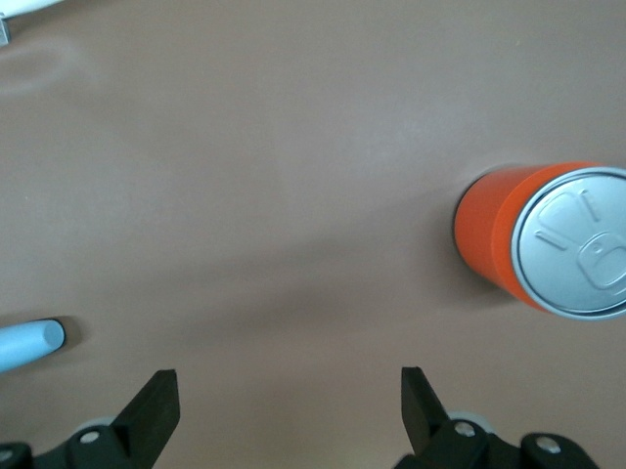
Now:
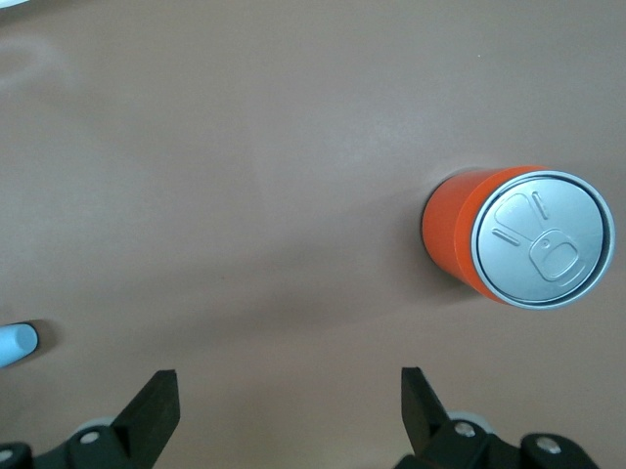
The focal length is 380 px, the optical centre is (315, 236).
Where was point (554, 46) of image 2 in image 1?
[605, 28]
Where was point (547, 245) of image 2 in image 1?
[598, 250]
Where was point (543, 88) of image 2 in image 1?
[591, 75]
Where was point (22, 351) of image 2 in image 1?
[49, 346]
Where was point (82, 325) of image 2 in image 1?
[107, 326]
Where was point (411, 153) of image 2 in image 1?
[443, 149]
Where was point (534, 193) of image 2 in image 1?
[584, 193]
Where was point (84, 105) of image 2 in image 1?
[107, 105]
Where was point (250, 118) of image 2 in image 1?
[273, 115]
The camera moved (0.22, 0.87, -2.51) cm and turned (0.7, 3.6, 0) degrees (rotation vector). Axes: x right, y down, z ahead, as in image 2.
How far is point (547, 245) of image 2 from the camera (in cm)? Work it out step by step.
Match in image 1: (598, 250)
Lens distortion: small
With the camera's turn undone = (598, 250) rotated by (-0.7, -3.6, 0) degrees = (563, 254)
Parallax in x = 563 - 547 = 16 px
Pixels from centre = 563 - 315 = 248 px
Depth = (focal length · move right - pixels from centre · move ahead) / parallax = (380 · 0.22 - 248 · (-2.51)) / 16 = (83.6 - (-622.48)) / 16 = 706.08 / 16 = 44.1 cm
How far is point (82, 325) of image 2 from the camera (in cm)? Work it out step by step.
Match in image 1: (107, 326)
Lens distortion: small
With the camera's turn undone = (107, 326) rotated by (-0.7, -3.6, 0) degrees = (74, 334)
Parallax in y = 334 - 325 = 9 px, too small to triangulate
Depth by eye ≈ 69.1 cm
